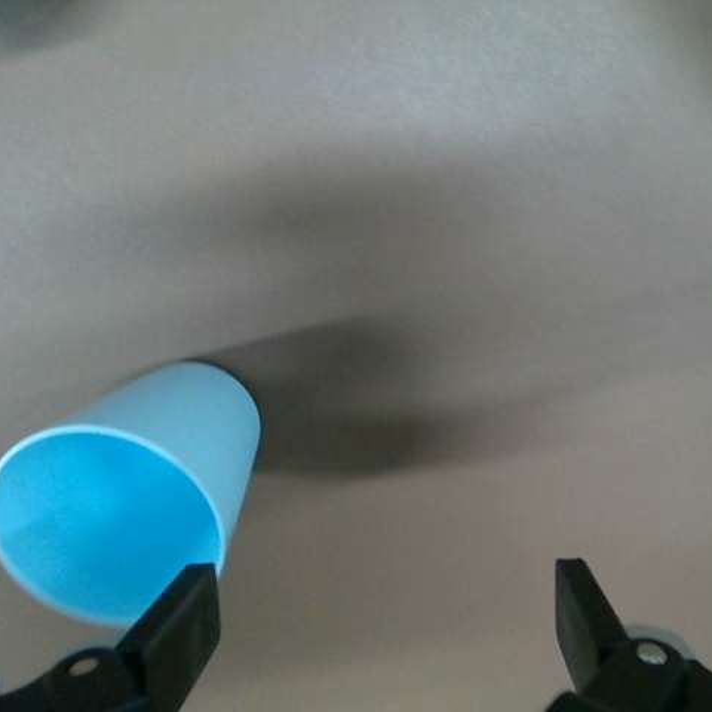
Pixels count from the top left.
How far away is the cup at (120, 496) from the hand's fingertips? Tell me briefly.
The cup at (120, 496) is 5.6 inches away.

